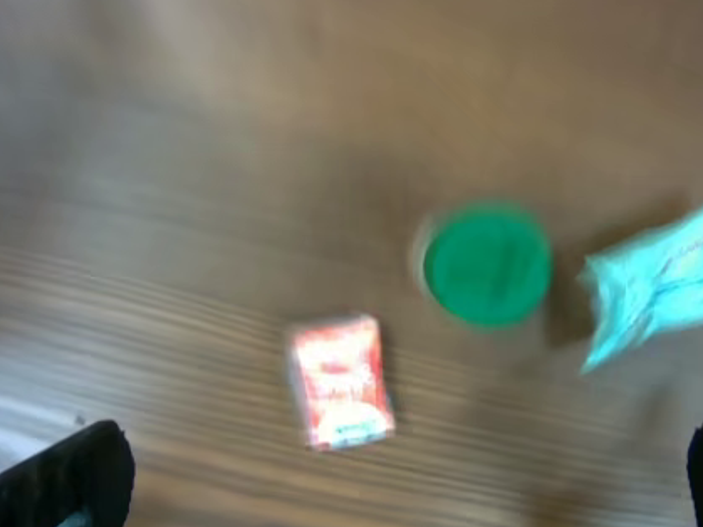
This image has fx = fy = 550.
need to line the fingers up with the teal packet at column 665, row 282, which way, left or right? -> right
How far does the TCP still need to travel forward to reach the level of the teal packet at column 665, row 282? -> 23.3 cm
Measure how far the small red packet at column 338, row 381 is from the gripper's fingertips. -> 23.4 cm
Distance between end-effector fingertips and the green-lidded tub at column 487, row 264? -> 18.5 cm
